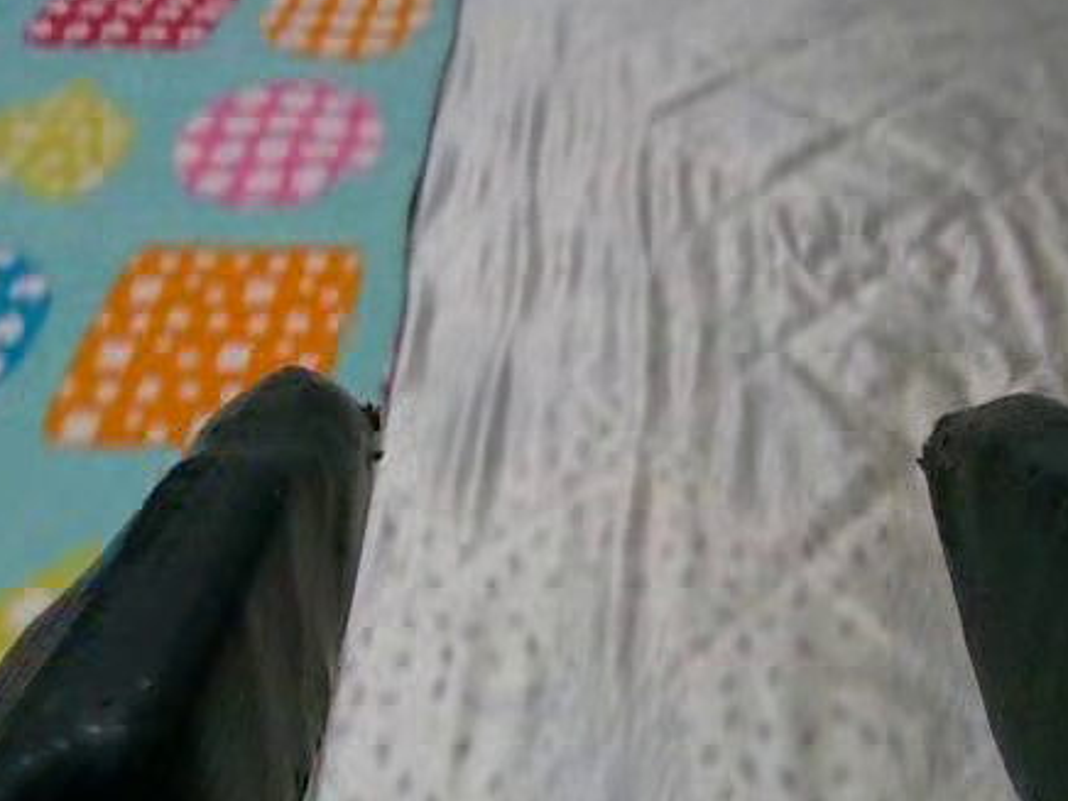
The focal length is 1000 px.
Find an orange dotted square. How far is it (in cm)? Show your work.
Pixel: (194, 324)
Edge pixels: (79, 347), (336, 347)
Size in pixels = 336 − 79 = 257 px
Actual size ≈ 12.8 cm
Depth = focal length × actual size ÷ size in pixels = 1000 × 12.8 ÷ 257 = 49.8 cm
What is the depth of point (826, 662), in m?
0.389
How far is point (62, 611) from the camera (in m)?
0.064
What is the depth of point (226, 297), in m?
0.519
